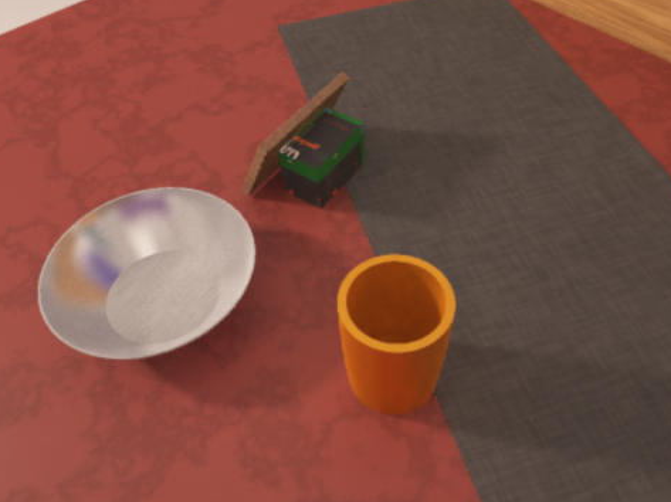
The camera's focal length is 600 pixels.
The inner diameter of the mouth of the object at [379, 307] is 55 millimeters.
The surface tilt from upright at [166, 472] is 90°.
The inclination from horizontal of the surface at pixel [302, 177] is 90°.
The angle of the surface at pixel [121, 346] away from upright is 44°.
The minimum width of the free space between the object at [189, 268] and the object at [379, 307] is 73 millimeters.
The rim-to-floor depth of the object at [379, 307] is 77 millimeters.
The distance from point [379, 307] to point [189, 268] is 161 millimeters.
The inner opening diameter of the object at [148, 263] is 144 millimeters.
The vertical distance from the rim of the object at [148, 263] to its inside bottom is 37 millimeters.
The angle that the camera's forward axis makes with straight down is 39°.
